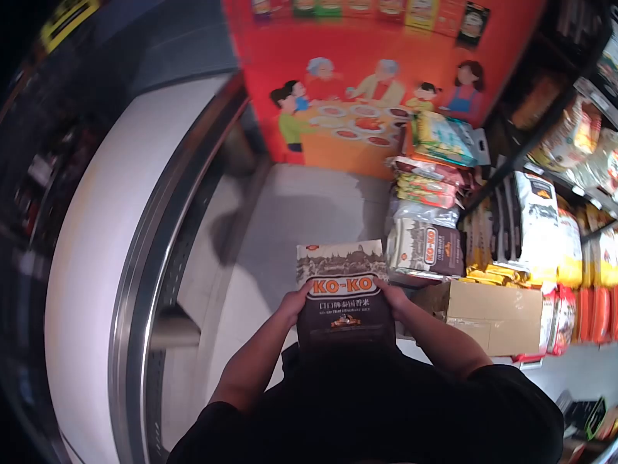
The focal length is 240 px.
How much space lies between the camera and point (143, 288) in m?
0.82

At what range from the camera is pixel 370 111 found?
4.080 feet

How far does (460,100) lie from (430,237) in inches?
31.30

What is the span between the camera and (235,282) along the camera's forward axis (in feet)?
5.45

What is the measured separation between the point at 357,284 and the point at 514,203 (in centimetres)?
83.9

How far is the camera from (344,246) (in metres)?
0.73

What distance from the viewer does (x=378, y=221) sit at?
1918 millimetres

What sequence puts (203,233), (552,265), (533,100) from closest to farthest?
(533,100) → (552,265) → (203,233)

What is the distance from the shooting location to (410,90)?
102.2 centimetres

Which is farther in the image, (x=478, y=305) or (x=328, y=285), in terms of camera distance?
(x=478, y=305)

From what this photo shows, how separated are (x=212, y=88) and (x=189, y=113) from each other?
0.18 m

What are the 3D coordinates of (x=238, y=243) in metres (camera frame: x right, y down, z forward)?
(-0.544, 0.084, 1.764)

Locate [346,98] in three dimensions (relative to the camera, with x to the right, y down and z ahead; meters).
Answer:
(0.190, -0.762, 1.183)

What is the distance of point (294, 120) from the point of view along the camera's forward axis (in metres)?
1.47

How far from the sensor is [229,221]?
1.77 m

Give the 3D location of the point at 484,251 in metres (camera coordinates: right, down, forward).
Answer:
(0.881, 0.097, 0.958)

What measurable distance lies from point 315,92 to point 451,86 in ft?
2.50

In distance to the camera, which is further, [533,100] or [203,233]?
[203,233]

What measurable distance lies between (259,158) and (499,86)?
1.80m

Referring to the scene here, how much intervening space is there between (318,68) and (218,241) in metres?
1.35

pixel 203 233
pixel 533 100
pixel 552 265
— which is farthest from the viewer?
pixel 203 233

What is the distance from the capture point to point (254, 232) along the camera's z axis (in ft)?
5.88

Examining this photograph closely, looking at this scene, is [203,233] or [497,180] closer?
[497,180]
